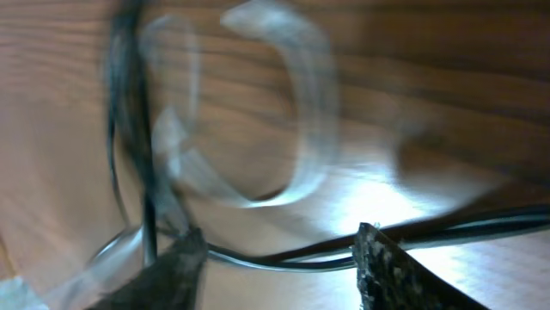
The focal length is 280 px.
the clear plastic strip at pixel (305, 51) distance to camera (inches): 4.7
